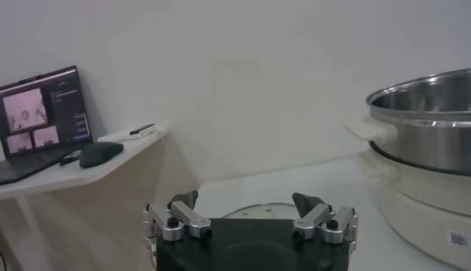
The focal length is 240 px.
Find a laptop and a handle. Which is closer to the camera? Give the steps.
Laptop: pixel (45, 127), depth ≈ 80.9 cm
Handle: pixel (370, 129), depth ≈ 33.5 cm
Compare the depths: 33.5 < 80.9
Closer: handle
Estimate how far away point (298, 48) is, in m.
0.657
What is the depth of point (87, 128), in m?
0.784
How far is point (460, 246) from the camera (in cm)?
29.2
